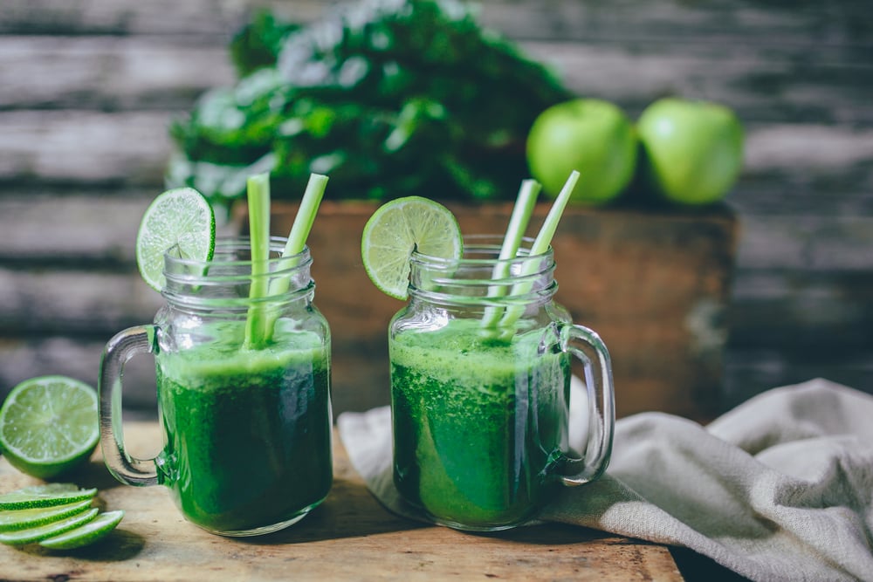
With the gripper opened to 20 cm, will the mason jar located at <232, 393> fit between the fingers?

Yes.

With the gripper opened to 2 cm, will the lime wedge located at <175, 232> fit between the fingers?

No.

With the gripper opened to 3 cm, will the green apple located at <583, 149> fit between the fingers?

No.

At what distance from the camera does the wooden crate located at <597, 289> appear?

Looks like 74.8 cm.

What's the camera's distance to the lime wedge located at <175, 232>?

It's roughly 50.0 cm from the lens.

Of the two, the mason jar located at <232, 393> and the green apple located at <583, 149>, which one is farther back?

The farther one is the green apple.

